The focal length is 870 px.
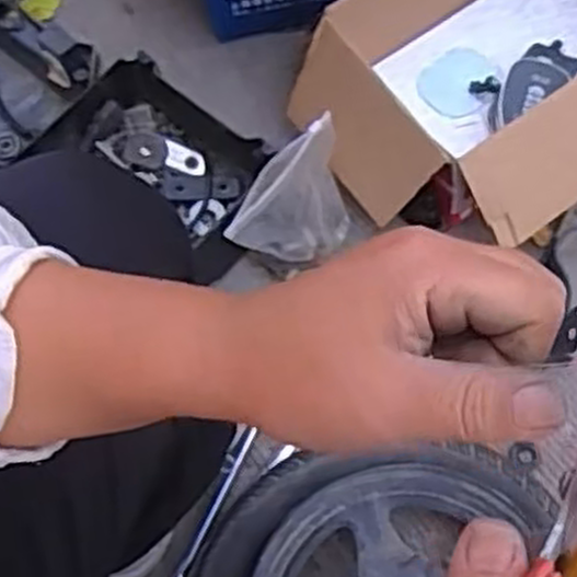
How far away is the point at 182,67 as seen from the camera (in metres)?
1.03

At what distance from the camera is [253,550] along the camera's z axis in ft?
2.41

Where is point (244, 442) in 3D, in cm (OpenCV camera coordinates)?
(-4.0, 14.4, 80.7)

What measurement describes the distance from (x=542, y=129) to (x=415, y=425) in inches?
23.56

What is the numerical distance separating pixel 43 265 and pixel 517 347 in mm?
177

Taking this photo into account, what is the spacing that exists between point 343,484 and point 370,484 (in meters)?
0.02

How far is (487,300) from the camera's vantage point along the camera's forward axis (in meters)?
0.25

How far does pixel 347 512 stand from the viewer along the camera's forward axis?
745 millimetres

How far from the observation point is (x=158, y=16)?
3.502ft

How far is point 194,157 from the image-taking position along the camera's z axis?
95.3 cm

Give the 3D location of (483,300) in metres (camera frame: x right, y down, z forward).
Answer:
(0.058, 0.004, 0.254)

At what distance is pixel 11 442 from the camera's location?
33.3cm

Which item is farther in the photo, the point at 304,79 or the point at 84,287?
the point at 304,79

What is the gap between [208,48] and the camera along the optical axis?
1.04m

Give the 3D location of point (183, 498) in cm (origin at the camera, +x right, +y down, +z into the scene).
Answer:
(-8.5, 17.3, 71.6)

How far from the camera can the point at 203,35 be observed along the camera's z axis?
3.440 feet

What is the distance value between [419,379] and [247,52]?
82.5 cm

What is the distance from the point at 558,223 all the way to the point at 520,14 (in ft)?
0.84

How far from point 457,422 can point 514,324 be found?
0.04m
